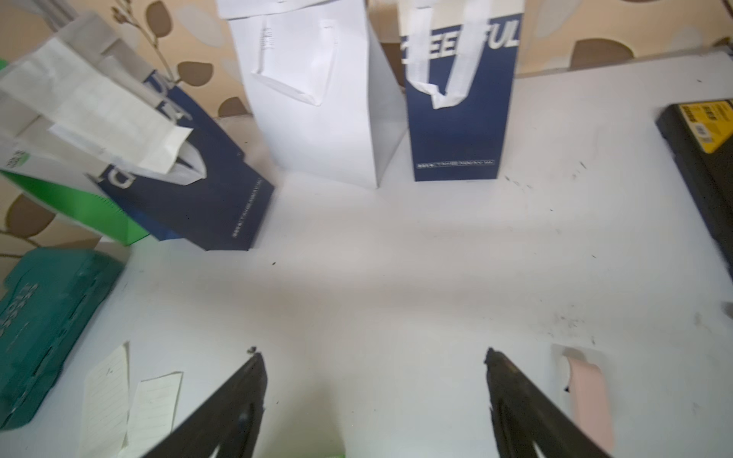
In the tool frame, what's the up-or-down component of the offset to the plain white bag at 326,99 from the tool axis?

Up: 2.9 in.

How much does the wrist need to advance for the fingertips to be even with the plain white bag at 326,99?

12.7 in.

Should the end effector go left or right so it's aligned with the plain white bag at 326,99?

Left.

